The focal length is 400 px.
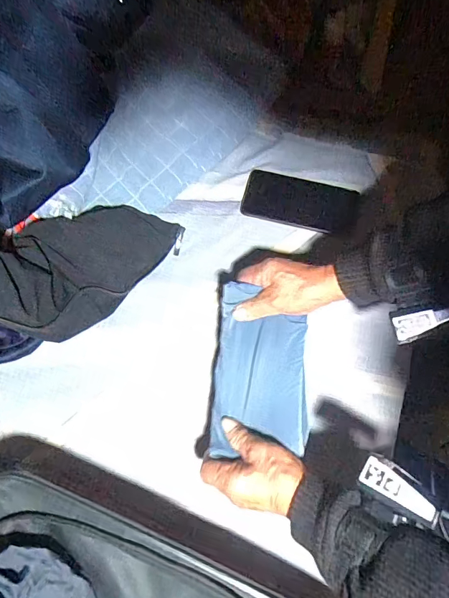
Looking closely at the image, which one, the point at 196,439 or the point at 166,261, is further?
the point at 166,261

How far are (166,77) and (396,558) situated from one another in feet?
2.10

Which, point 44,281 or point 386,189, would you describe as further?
point 386,189

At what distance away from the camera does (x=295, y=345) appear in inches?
19.08

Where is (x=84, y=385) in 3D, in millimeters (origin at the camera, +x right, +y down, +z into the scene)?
(-199, 122, 562)

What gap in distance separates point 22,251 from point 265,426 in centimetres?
36.9

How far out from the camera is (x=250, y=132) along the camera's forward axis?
61.7 cm

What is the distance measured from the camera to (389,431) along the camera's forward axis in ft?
1.71

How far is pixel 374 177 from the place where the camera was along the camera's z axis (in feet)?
1.96

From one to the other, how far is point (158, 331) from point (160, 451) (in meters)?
0.17

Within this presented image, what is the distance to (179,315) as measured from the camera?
586 millimetres

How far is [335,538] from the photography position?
346mm

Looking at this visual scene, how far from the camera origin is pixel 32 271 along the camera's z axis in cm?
47.3

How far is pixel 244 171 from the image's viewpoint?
24.15 inches

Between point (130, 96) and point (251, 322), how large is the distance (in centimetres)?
38.0

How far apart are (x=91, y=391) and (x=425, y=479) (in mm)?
458

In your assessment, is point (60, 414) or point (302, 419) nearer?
point (302, 419)

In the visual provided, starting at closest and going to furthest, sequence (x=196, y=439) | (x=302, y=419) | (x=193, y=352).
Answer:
(x=302, y=419), (x=196, y=439), (x=193, y=352)

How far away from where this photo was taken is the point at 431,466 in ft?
1.66

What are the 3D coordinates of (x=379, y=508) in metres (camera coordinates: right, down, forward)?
(0.137, 0.184, 0.349)

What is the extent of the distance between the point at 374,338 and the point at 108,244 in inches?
15.24

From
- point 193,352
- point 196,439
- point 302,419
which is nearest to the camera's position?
point 302,419

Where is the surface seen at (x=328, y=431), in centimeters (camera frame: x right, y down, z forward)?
(13.7, 17.5, 52.5)
